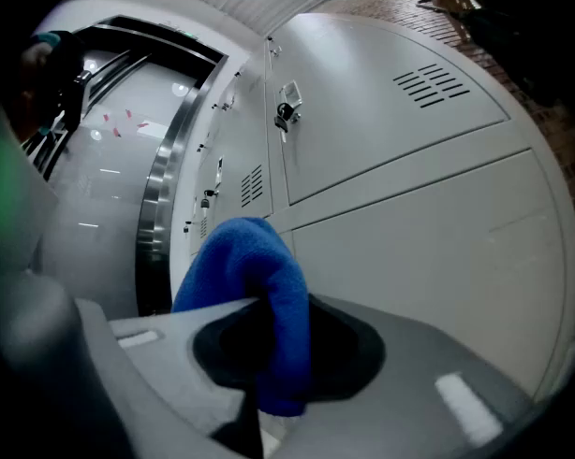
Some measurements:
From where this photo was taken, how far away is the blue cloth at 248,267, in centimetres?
Somewhere near 8.8 cm.

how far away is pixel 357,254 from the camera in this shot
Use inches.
Around 4.6 in.

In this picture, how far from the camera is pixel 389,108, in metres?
It's roughly 0.096 m from the lens.

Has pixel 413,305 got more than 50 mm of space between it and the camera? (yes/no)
Yes

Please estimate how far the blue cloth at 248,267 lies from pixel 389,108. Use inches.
About 7.7 in apart.

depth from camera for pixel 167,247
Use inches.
Depth: 20.8 in.

